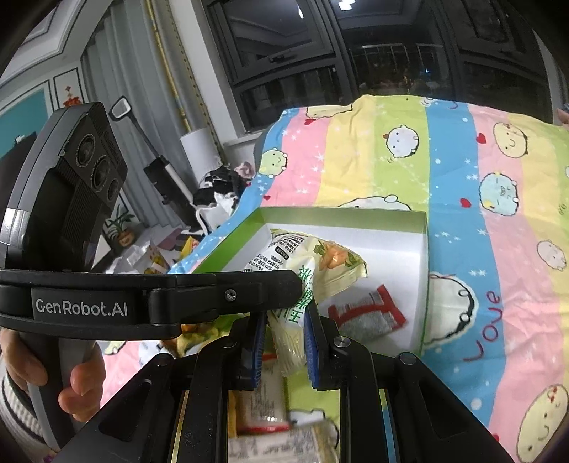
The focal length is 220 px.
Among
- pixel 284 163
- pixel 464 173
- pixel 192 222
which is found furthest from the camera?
pixel 192 222

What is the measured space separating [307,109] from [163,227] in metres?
1.796

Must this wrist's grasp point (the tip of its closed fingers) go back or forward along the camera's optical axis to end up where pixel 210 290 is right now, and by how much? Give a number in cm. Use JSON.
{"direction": "back", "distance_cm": 5.6}

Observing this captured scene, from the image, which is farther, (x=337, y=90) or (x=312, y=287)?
(x=337, y=90)

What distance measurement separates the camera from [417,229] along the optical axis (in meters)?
0.255

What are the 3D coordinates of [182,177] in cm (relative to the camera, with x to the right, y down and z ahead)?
(-70.3, -46.9, 138.5)

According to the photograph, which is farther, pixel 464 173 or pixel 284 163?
pixel 284 163

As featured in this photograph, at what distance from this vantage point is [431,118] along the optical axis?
0.338 meters

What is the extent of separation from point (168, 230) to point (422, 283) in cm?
196.0

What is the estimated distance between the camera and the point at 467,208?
0.312 meters

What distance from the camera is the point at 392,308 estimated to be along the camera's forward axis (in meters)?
0.213

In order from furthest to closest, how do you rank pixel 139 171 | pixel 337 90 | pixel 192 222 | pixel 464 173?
pixel 139 171, pixel 192 222, pixel 337 90, pixel 464 173

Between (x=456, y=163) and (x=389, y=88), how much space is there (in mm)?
799

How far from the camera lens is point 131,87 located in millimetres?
1007

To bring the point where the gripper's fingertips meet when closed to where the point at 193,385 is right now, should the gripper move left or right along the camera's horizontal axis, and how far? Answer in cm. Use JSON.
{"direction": "left", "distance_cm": 2.8}

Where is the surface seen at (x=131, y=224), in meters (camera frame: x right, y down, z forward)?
(-1.593, -0.202, 1.902)

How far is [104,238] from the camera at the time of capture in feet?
4.999

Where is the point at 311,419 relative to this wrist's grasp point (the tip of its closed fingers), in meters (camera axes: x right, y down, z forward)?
(0.026, 0.127, 0.026)

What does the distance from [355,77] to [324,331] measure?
3.730 feet

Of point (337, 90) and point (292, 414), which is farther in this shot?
point (337, 90)

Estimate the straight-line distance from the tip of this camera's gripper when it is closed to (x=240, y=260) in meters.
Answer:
0.227

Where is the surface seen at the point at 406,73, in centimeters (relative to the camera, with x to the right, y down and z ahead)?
(61.6, -84.5, 71.0)

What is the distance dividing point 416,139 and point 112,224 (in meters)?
2.399

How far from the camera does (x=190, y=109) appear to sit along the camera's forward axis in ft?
3.348

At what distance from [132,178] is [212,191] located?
1.675 meters

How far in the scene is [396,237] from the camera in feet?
0.917

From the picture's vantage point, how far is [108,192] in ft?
0.350
